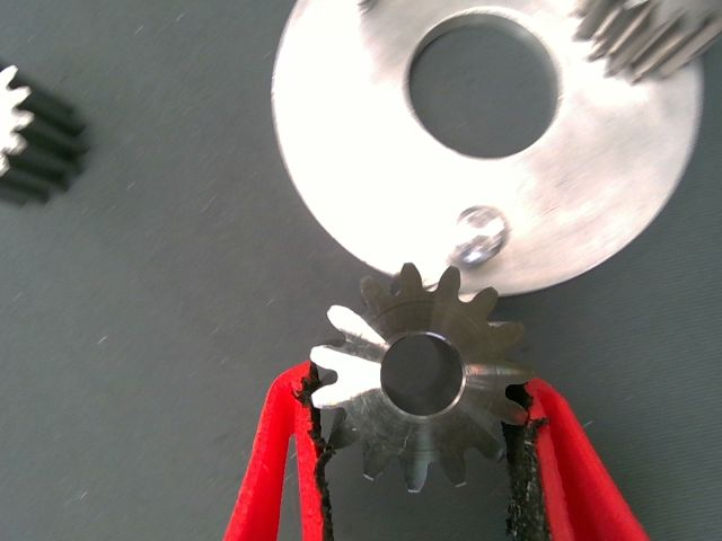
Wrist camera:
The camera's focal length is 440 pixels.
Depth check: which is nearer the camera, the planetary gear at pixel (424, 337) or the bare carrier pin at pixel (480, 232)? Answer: the planetary gear
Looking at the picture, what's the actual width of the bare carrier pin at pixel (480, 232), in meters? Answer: 0.016 m
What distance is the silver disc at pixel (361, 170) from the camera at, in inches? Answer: 5.5 in
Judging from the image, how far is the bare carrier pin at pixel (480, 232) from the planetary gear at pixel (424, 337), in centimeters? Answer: 6.4 cm
